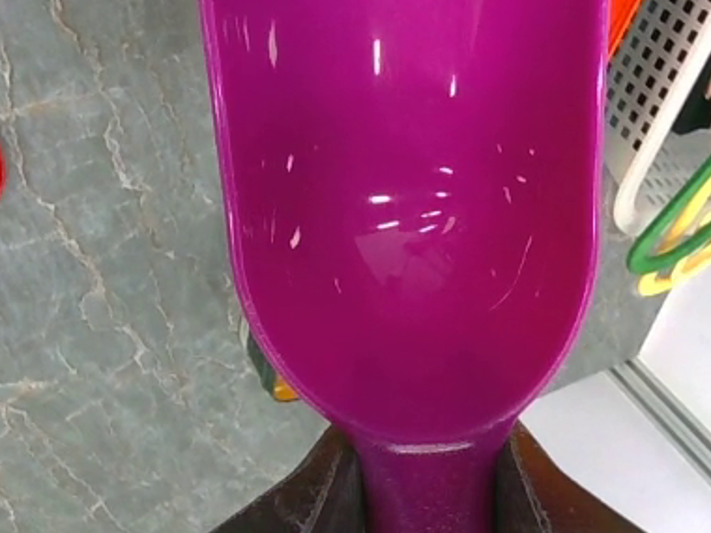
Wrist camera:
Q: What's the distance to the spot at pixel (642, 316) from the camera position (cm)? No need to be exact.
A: 76 cm.
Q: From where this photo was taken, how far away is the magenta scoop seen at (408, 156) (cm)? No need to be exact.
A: 11 cm.
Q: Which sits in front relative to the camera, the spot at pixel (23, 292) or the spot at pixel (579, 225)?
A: The spot at pixel (579, 225).
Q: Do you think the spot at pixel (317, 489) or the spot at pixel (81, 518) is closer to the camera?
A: The spot at pixel (317, 489).
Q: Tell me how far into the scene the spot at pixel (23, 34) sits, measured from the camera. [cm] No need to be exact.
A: 31 cm.
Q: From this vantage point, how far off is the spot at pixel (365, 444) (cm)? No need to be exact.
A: 11 cm.
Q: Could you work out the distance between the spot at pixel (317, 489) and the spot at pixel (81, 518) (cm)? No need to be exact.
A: 48 cm.
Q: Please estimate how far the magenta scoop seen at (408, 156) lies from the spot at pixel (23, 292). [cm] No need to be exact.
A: 33 cm.
